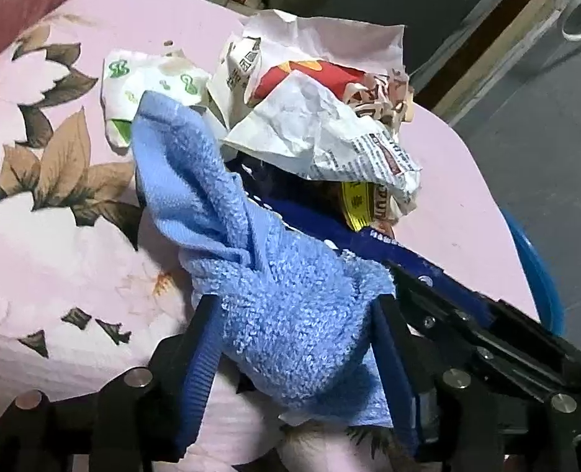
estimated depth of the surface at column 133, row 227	6.6 inches
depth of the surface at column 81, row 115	7.2 inches
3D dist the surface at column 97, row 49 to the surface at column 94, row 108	2.5 inches
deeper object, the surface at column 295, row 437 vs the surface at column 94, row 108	The surface at column 94, row 108
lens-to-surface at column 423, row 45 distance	47.2 inches
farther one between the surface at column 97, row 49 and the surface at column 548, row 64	The surface at column 548, row 64
